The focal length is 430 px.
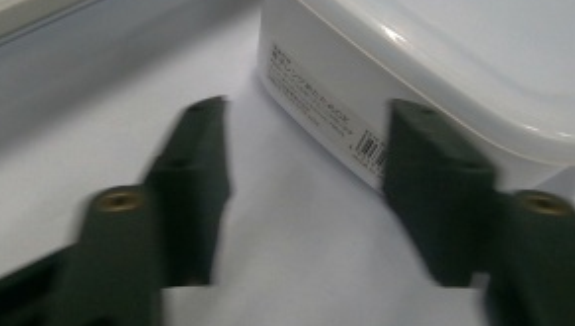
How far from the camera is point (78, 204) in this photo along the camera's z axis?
0.134m

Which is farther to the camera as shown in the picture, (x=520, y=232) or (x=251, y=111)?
(x=251, y=111)

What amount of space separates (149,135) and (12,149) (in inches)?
1.72

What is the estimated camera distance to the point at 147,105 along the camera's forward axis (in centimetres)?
15.7

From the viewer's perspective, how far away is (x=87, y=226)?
6.8 cm

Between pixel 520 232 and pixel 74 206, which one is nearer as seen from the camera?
pixel 520 232

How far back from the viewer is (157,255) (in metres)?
0.064

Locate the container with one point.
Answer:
(471, 16)

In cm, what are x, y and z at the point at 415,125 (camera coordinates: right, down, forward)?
(2.8, -0.8, 9.4)

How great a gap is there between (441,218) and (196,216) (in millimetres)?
47

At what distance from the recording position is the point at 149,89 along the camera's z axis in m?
0.161

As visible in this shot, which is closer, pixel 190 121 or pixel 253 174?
pixel 190 121

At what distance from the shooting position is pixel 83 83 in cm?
15.7

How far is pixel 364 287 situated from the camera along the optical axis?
13.7 centimetres

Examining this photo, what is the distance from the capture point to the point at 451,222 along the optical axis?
8.1 cm

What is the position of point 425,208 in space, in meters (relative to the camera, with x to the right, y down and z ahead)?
(0.028, 0.009, 0.089)

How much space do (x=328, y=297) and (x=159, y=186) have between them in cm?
7.5
